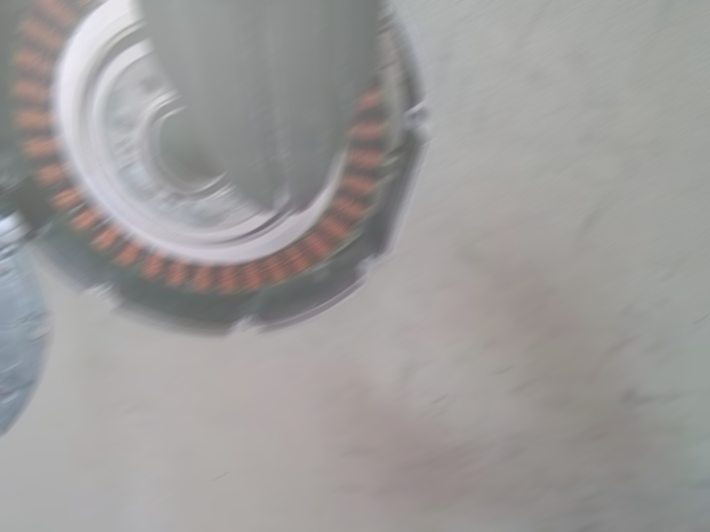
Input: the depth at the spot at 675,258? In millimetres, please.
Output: 147
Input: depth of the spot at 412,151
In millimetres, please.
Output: 115
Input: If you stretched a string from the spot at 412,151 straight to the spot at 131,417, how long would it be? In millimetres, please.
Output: 133
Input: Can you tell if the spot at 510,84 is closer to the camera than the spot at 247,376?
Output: yes
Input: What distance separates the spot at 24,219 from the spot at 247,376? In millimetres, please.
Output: 82
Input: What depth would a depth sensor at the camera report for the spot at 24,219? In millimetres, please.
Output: 117
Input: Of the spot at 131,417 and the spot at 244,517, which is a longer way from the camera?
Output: spot at 244,517
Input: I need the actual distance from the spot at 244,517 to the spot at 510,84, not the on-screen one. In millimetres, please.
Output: 184
